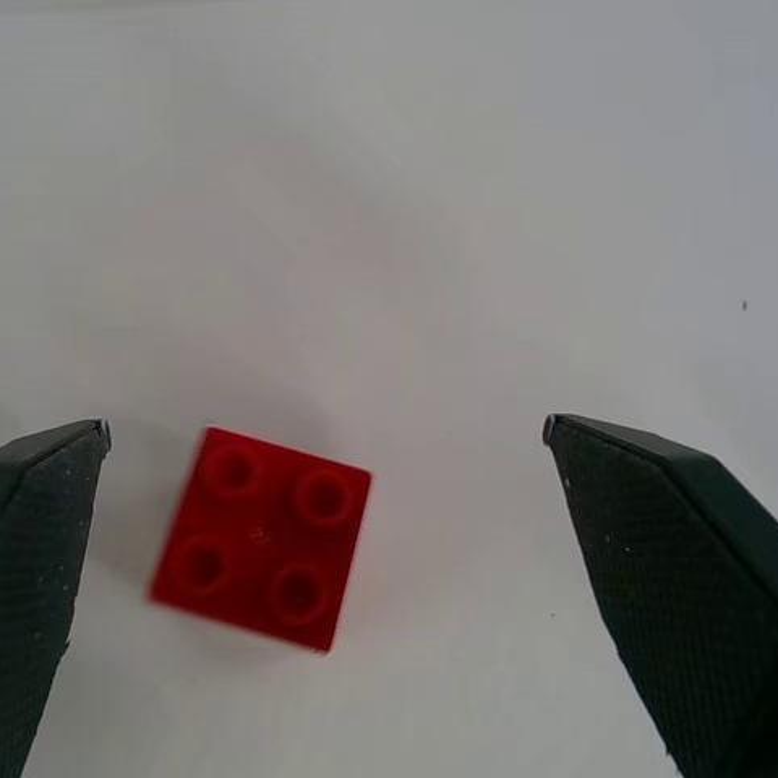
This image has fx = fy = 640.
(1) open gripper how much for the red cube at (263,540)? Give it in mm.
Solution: 32mm
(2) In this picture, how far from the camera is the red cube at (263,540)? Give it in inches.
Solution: 4.4in
